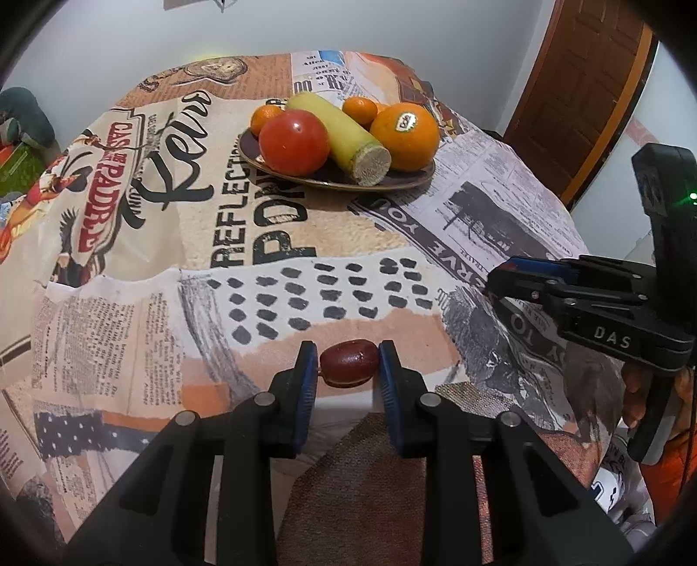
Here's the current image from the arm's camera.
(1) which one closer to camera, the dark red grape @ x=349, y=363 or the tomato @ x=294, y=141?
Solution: I'd say the dark red grape.
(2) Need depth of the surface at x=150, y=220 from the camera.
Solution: Approximately 6.5 in.
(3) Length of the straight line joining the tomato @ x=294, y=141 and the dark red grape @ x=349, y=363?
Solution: About 5.4 in apart.
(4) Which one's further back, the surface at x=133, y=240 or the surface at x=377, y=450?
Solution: The surface at x=133, y=240 sits farther back.
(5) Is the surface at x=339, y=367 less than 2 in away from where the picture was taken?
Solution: Nope.
